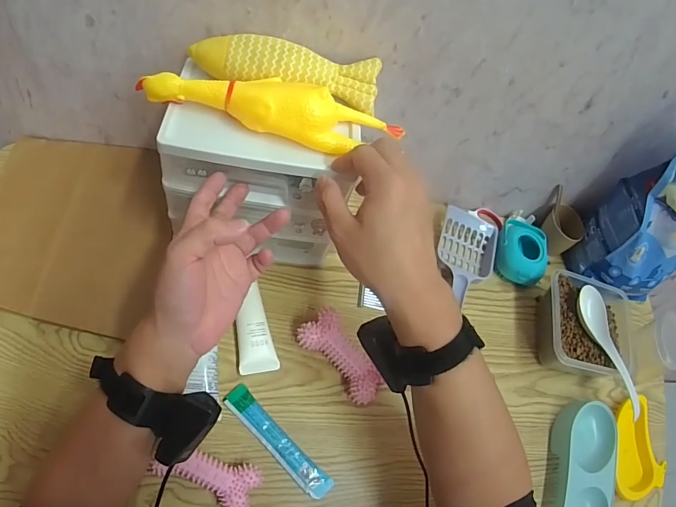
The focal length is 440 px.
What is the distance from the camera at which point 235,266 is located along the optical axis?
382 millimetres

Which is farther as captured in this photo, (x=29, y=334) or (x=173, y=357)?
(x=29, y=334)

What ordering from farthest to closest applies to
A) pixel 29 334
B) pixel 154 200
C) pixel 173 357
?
1. pixel 154 200
2. pixel 29 334
3. pixel 173 357

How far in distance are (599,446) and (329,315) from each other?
425mm

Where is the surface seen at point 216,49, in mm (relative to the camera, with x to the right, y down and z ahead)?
(-113, -206, 397)

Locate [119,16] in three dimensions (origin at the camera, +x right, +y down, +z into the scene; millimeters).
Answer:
(-220, -260, 382)

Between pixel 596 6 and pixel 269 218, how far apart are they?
41.5 centimetres

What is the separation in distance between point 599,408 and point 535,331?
5.85 inches

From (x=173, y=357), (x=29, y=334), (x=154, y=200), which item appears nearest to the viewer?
(x=173, y=357)

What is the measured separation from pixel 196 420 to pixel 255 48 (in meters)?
0.347

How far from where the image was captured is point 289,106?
37.4 centimetres

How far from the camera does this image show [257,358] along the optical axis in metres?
0.473

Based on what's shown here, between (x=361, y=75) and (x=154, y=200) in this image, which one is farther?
(x=154, y=200)

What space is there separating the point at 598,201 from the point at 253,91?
0.537 m

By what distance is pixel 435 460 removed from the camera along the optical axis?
0.342m

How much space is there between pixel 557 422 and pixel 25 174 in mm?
805

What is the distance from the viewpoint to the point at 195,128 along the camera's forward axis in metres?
0.385

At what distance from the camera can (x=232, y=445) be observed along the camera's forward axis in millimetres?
432

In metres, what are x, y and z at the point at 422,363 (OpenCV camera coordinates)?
(0.070, 0.086, 0.343)

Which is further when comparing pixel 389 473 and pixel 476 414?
pixel 389 473

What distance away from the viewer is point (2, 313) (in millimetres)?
415

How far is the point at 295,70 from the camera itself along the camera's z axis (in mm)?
409

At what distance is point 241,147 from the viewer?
1.286ft
